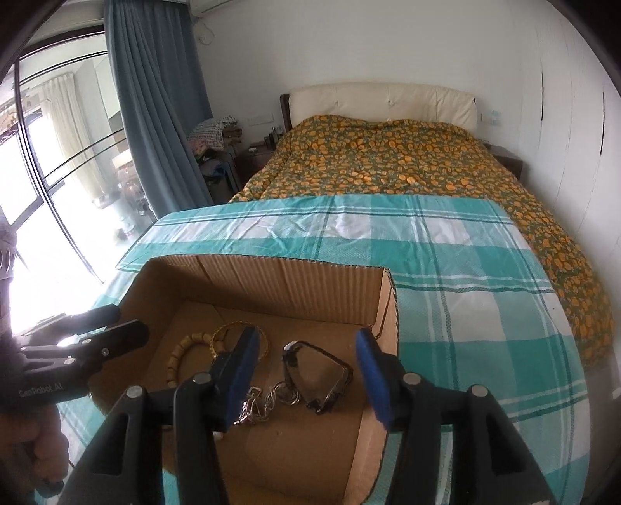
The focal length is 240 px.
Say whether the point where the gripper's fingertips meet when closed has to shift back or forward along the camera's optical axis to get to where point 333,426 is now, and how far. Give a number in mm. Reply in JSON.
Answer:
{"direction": "forward", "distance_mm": 47}

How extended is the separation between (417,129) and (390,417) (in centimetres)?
196.4

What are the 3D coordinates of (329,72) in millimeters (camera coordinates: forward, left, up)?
(1520, -201, 1677)

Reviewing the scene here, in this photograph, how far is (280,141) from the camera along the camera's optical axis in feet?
5.777

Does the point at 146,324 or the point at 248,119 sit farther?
the point at 248,119

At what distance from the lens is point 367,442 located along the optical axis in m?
0.146

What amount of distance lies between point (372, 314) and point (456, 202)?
0.347 m

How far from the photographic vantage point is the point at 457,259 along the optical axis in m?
0.297

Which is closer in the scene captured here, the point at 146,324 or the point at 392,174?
the point at 146,324

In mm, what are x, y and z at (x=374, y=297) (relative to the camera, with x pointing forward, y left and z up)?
(212, -63, -26)

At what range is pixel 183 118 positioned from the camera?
1.647 metres

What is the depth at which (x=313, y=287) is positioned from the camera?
225mm

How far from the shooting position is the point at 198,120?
187.0 cm

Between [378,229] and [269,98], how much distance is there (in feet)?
6.932

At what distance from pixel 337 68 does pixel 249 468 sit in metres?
2.322

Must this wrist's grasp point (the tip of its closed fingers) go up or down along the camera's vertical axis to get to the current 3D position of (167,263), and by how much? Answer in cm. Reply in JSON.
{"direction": "up", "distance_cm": 4.3}

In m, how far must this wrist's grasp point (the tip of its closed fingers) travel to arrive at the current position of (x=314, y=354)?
0.117

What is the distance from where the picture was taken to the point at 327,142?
1545 mm

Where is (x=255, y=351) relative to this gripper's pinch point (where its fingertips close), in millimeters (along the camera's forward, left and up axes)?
(-24, 24, -2)

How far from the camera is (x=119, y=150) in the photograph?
1760 mm

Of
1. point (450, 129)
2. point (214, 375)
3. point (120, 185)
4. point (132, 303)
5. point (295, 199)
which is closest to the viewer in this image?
point (214, 375)

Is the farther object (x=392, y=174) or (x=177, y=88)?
(x=177, y=88)

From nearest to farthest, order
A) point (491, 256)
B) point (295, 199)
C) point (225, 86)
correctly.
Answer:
point (491, 256) < point (295, 199) < point (225, 86)

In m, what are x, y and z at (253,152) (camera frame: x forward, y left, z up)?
(2.002, 0.486, 1.089)

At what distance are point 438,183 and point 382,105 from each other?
994mm

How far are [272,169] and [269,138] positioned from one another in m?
0.848

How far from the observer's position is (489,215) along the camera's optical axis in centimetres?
35.9
